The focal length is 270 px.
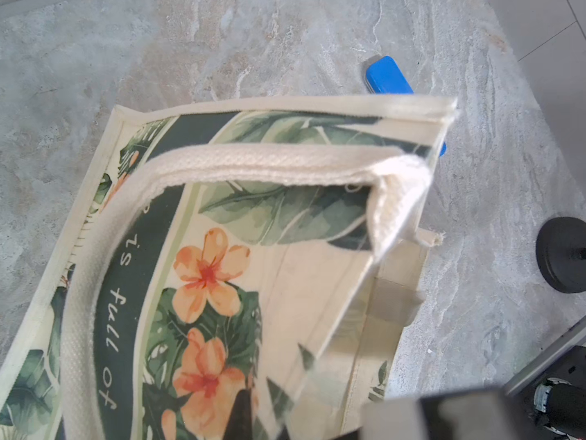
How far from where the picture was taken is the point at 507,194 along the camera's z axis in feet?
1.613

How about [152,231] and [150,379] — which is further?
[152,231]

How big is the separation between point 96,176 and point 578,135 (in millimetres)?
776

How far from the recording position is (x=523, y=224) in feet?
1.618

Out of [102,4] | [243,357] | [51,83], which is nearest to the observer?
[243,357]

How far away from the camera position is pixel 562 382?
1.470 feet

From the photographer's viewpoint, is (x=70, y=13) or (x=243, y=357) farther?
(x=70, y=13)

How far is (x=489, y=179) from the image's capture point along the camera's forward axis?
48.4 centimetres

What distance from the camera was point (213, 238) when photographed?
0.128 metres

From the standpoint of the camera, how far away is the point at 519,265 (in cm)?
47.8

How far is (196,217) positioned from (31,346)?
10.94 inches

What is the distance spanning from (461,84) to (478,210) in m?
0.192

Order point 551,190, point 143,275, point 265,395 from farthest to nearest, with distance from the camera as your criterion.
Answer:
point 551,190 > point 143,275 > point 265,395

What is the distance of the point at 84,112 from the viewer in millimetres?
307

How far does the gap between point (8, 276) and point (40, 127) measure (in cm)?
16.1

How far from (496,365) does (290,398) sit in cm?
49.1

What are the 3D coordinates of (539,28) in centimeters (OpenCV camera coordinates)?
(41.3, -30.3, 55.0)

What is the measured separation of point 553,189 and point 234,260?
61.5 centimetres

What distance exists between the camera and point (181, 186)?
137mm

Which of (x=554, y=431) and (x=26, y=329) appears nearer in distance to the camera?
(x=26, y=329)

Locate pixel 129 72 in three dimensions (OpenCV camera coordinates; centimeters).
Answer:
(-20.5, -17.1, 33.1)

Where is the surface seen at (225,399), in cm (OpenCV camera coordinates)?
(-2.6, 6.5, 10.0)

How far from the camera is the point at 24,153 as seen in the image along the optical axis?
0.280 metres
